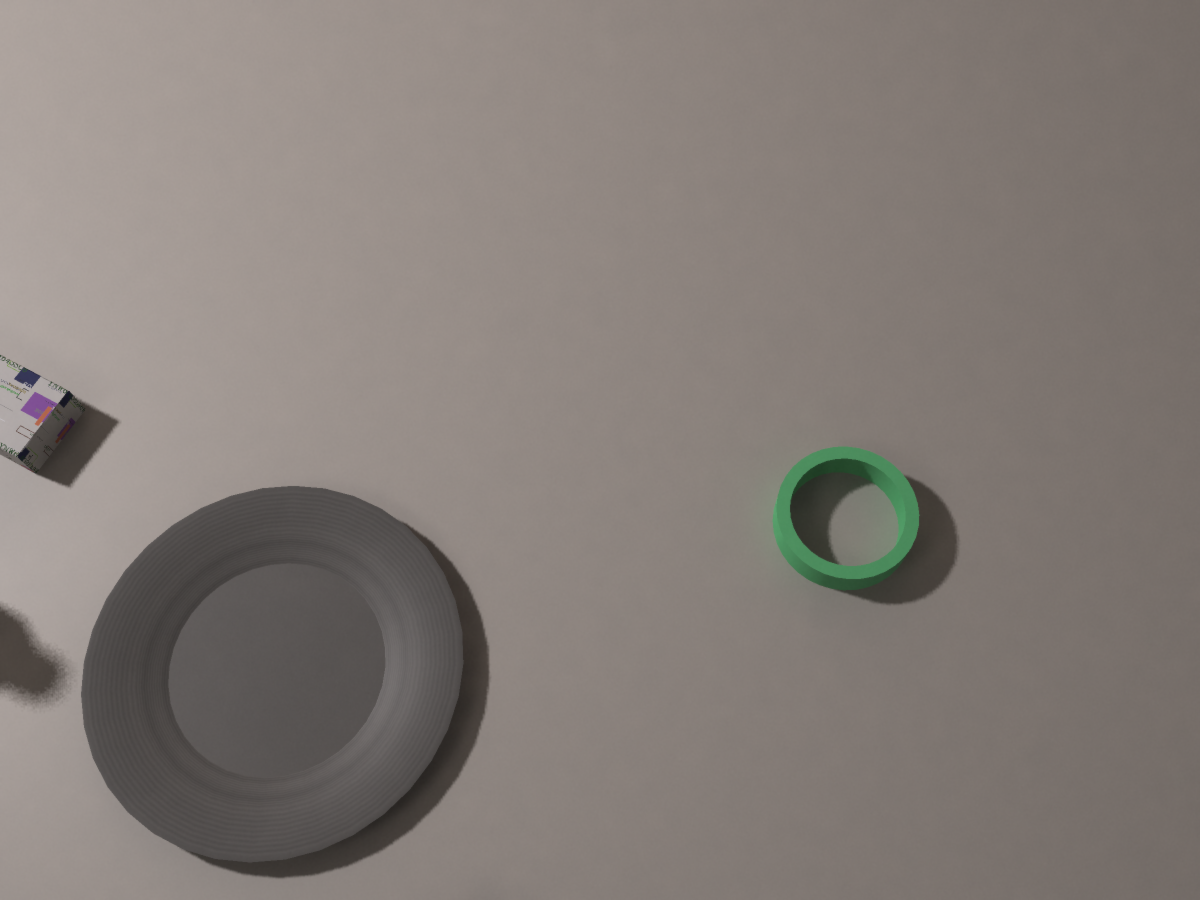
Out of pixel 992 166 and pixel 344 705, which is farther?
pixel 992 166

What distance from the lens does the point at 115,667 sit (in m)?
0.819

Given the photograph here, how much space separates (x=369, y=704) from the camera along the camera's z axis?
32.04 inches

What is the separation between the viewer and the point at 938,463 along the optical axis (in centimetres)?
87.7

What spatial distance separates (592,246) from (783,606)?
30.8cm

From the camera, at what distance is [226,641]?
0.833 metres

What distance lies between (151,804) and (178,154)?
0.501m

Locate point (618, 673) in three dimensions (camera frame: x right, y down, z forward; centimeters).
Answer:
(1.2, 14.5, 82.3)

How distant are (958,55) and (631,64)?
0.262 metres

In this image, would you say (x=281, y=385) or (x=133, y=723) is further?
(x=281, y=385)

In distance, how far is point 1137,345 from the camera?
2.988 ft

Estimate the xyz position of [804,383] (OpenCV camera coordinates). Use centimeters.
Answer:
(14.6, -4.7, 90.4)

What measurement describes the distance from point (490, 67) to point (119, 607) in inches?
19.98

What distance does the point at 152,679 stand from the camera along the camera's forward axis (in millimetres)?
820

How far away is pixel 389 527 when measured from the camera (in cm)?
85.2

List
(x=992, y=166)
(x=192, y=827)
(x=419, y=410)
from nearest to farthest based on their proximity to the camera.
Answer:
(x=192, y=827)
(x=419, y=410)
(x=992, y=166)

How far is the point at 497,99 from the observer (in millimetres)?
1011
